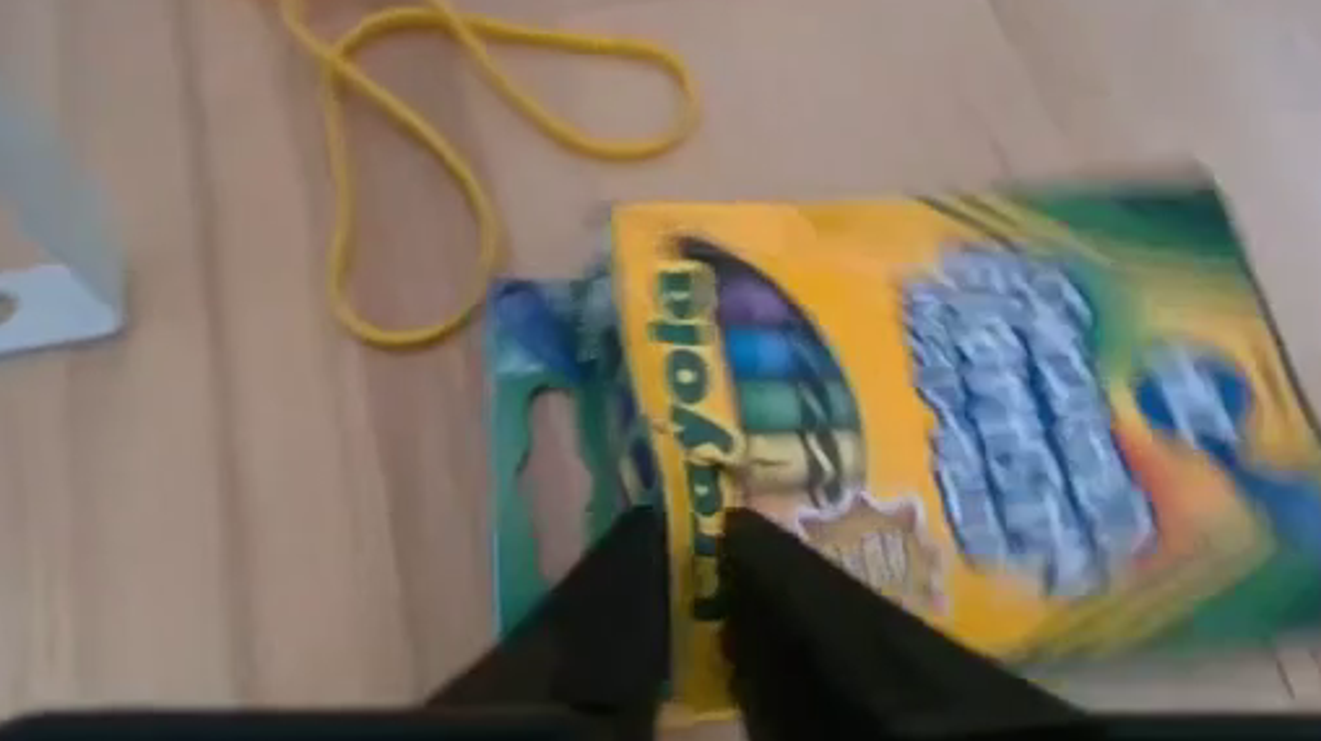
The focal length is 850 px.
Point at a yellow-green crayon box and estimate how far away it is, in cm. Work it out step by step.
Pixel: (960, 375)
Edge pixels: (973, 197), (1035, 660)
Size in pixels = √((1035 − 973)² + (660 − 197)²) = 467 px
Real size ≈ 6.6 cm
Depth = focal length × real size ÷ size in pixels = 850 × 6.6 ÷ 467 = 12.0 cm
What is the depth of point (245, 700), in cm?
11.7
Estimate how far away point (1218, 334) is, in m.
0.12
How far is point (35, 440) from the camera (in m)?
0.13
